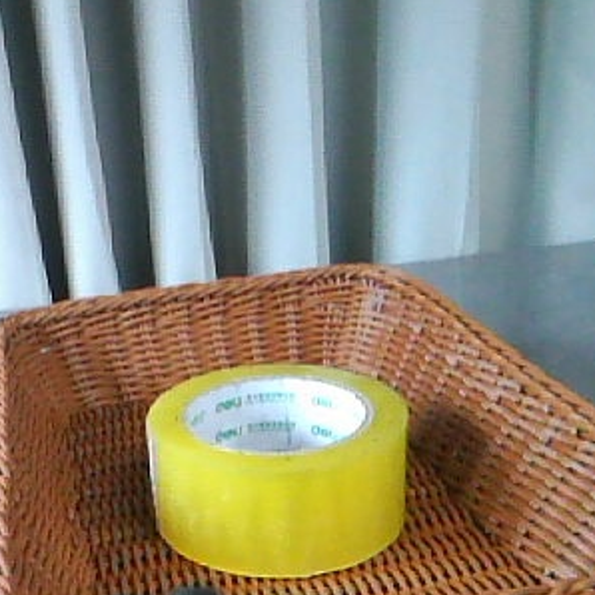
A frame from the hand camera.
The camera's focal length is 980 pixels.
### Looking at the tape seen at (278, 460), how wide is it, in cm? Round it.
10 cm

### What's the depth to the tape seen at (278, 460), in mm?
381 mm or so.

